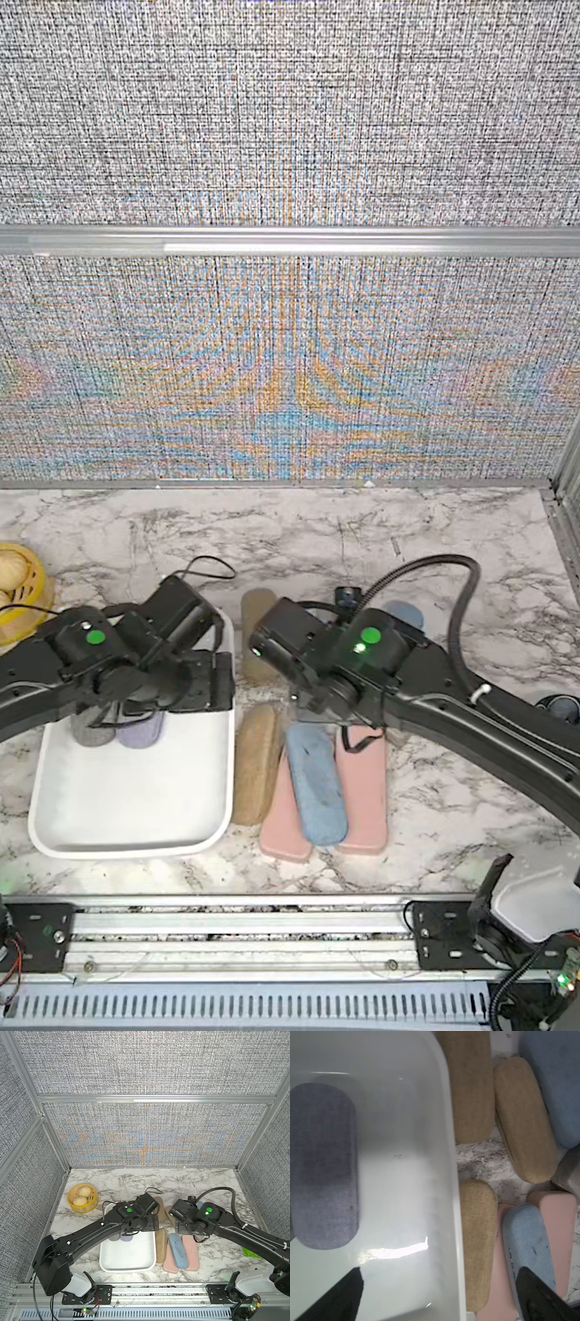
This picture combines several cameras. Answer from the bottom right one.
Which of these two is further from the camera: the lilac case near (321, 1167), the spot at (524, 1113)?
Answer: spot at (524, 1113)
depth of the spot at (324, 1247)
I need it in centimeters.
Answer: 17.5
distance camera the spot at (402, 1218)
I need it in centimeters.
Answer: 21.9
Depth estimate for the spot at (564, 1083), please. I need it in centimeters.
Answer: 19.5
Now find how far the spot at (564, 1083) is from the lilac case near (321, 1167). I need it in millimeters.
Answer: 275
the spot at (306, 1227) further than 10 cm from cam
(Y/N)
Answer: Y
